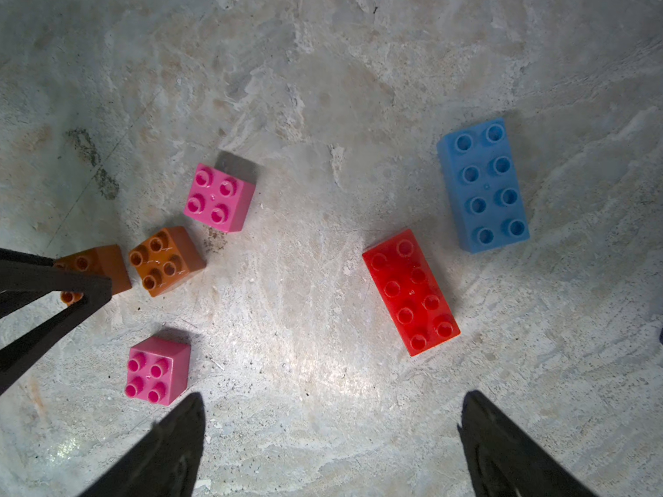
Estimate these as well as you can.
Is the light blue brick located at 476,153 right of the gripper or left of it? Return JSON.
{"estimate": "right"}
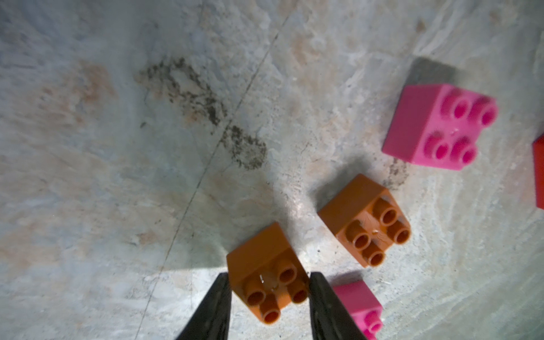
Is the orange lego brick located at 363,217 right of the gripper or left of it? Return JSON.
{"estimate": "right"}
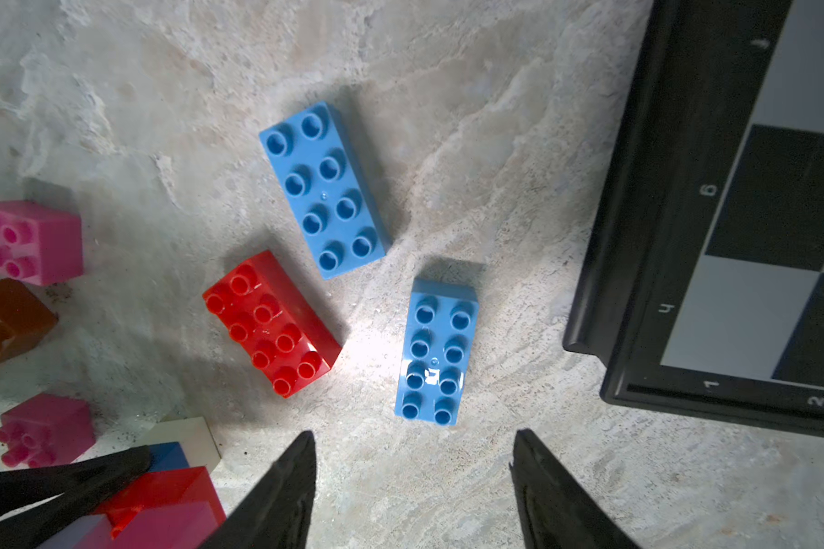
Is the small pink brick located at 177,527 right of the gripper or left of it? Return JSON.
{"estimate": "left"}
